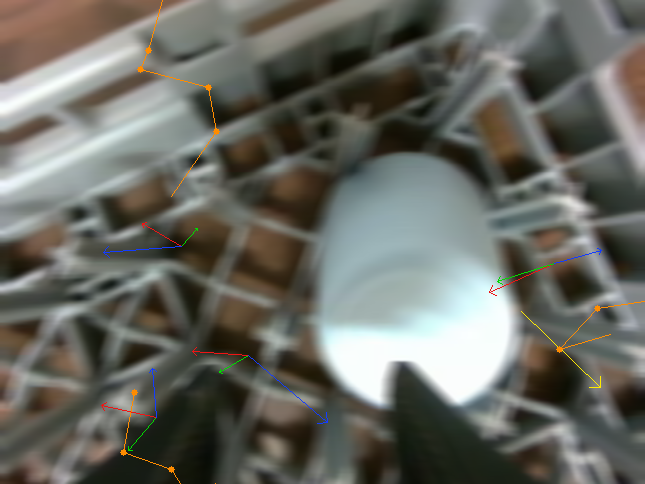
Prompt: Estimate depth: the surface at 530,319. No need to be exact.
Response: 21 cm.

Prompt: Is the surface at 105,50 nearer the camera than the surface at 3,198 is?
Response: Yes.

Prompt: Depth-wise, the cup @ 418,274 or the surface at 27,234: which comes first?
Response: The cup @ 418,274.

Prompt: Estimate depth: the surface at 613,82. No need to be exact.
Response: 18 cm.

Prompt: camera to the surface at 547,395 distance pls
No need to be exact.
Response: 23 cm.

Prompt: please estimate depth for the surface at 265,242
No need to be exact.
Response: 23 cm.

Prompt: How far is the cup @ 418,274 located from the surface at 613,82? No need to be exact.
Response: 13 cm.

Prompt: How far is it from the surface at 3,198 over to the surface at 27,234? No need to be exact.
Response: 5 cm.

